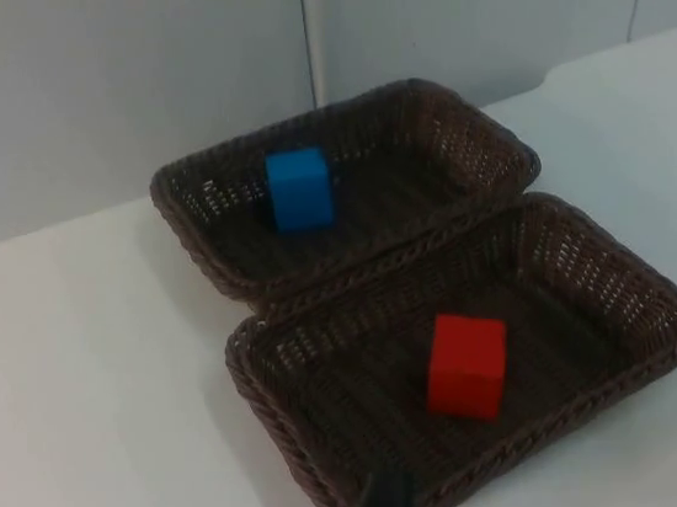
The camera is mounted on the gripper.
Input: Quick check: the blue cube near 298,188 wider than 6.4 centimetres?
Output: no
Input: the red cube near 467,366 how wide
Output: A grasp on the red cube near 467,366 requires a jaw opening of about 4.9 centimetres.
